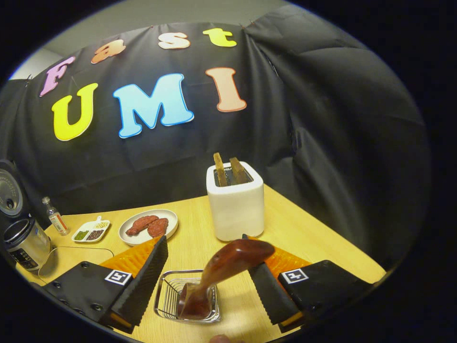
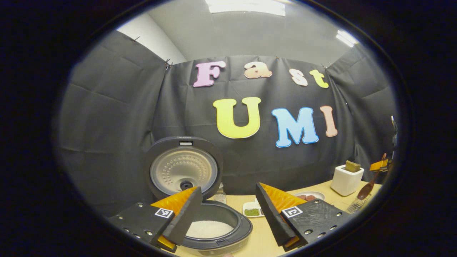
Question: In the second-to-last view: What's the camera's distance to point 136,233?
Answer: About 15 in.

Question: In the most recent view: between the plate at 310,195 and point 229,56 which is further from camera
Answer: Point 229,56.

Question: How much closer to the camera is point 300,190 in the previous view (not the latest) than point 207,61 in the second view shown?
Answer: 12 in.

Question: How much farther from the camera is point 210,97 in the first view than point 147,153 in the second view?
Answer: 17 in.

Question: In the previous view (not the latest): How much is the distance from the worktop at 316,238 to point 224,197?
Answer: About 10 in.

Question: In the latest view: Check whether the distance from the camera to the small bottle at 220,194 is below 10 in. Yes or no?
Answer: No.

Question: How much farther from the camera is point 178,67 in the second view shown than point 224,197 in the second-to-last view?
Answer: 28 in.

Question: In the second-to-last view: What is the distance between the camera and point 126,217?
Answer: About 19 in.

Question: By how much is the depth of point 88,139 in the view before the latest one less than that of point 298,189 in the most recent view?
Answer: 9 in.

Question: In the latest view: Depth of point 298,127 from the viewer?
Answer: About 31 in.

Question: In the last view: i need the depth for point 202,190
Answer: About 14 in.

